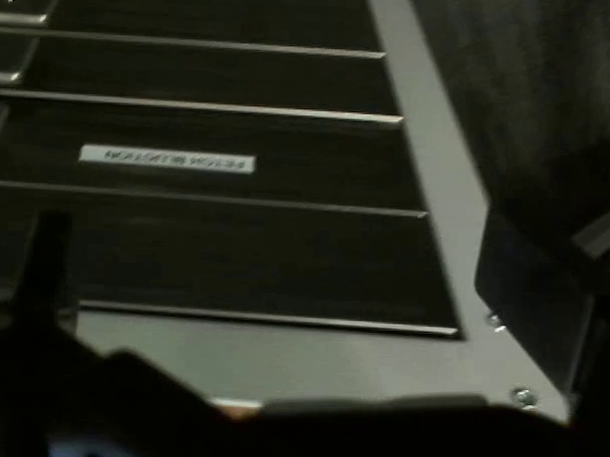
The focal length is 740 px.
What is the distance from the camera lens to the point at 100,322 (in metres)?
0.255

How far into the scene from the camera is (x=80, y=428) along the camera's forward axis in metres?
0.088

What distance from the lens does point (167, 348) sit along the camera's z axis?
249 mm

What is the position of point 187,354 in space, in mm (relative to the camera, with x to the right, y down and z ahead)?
(-40, 43, 249)

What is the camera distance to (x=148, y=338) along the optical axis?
9.92 inches

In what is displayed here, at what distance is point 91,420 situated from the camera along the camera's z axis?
85 millimetres

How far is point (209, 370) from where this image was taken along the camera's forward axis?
24.5 cm

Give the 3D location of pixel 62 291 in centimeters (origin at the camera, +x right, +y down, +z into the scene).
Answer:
(-4.1, 1.1, 12.1)

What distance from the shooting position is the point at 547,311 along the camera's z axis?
14.7 cm

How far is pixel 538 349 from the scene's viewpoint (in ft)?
0.492

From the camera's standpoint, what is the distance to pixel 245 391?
0.792 ft
